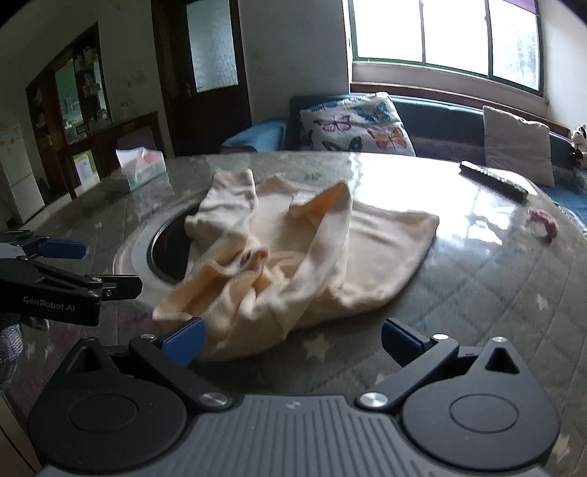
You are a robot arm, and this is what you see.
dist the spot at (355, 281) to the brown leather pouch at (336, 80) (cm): Not in frame.
